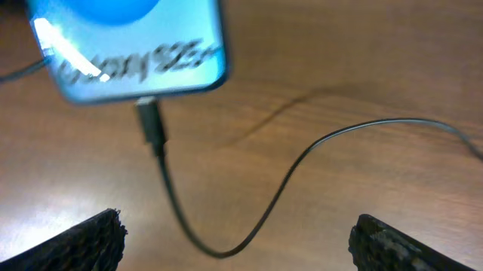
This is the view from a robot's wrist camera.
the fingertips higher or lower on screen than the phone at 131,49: lower
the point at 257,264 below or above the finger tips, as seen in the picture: below
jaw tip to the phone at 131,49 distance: 8 centimeters
